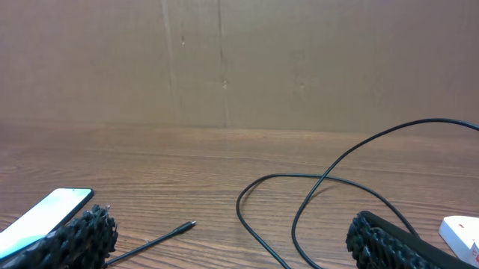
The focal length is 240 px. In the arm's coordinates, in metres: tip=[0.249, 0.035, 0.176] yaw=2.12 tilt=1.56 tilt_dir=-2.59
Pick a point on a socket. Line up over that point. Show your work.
Socket: at (460, 231)
Spot straight below the gripper: below the picture
Gap right in the picture ≈ 0.231 m
Gap up in the picture ≈ 0.119 m
Picture right, in the arm's axes = (cos(yaw), sin(yaw)) = (cos(2.12), sin(2.12)) = (-0.522, 0.853)
Picture up, in the arm's axes = (-sin(yaw), cos(yaw)) = (-0.853, -0.522)
Move = gap right * picture right + gap up * picture up = 0.231 * (-0.522, 0.853) + 0.119 * (-0.853, -0.522) = (-0.222, 0.135) m
Target = tip + move = (0.249, 0.035) + (-0.222, 0.135) = (0.027, 0.170) m
Distance to move = sqrt((-0.222)^2 + 0.135^2) = 0.260 m
Already lined up (within 0.02 m)? 0.260 >= 0.02, so no
